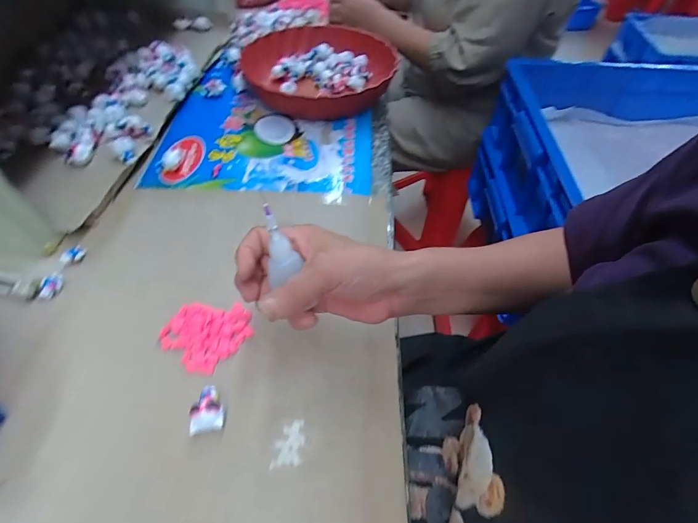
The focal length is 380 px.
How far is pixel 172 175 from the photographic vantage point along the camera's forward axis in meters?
0.481

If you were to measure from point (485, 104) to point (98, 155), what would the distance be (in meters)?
0.699

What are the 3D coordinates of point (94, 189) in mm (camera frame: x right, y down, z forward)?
(-306, -87, 452)

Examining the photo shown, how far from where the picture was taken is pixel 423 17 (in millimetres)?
784

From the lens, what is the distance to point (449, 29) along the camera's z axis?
674 millimetres

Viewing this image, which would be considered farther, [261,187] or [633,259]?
[261,187]

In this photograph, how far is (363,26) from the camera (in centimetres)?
74.9

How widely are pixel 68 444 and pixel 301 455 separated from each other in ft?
0.716

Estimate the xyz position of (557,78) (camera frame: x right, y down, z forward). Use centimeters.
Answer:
(36.3, -32.0, 65.4)

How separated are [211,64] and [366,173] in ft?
1.286

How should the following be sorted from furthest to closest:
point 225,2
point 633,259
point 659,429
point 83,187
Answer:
1. point 225,2
2. point 83,187
3. point 633,259
4. point 659,429

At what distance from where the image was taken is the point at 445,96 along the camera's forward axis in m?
0.767

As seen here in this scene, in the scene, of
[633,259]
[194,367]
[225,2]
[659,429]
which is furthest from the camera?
[225,2]

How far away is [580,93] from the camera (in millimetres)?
680

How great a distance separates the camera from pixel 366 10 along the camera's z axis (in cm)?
71.6

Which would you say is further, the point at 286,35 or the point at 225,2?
the point at 225,2

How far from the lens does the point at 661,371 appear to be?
0.564 feet

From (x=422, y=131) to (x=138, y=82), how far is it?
1.822 feet

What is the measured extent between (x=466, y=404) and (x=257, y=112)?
0.505 meters

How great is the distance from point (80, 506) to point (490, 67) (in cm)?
84.0

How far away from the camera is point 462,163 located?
0.903 metres

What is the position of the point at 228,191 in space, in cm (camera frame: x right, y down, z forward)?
(-15.1, -8.7, 47.0)

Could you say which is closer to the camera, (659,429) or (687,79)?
(659,429)
